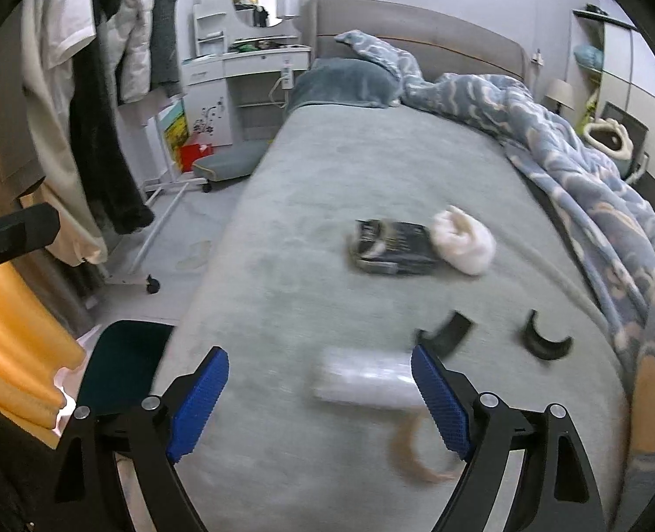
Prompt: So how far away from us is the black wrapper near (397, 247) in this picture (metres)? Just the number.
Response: 0.228

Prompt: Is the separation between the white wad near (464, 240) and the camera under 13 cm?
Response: No

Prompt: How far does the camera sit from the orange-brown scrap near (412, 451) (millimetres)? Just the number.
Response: 122

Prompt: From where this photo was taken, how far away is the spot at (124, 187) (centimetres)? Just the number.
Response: 46.2

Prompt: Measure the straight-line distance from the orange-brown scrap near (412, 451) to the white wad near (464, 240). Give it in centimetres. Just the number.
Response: 16.8

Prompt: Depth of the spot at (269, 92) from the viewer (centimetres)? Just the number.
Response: 141.7

